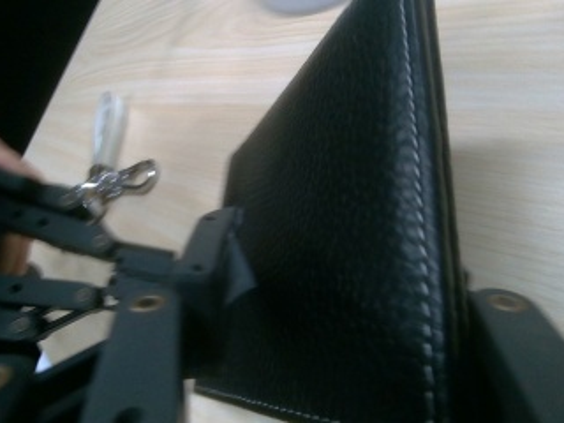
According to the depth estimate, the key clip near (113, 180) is 25.8 centimetres from the camera.
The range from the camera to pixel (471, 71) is 13.3 centimetres.
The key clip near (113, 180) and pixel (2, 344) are 14.5 centimetres apart.
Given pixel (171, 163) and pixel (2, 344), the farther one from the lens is pixel (171, 163).
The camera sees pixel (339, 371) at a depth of 7.3 centimetres.
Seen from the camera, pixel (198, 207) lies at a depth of 19.8 centimetres.
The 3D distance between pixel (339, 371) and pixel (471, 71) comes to 11.2 centimetres.
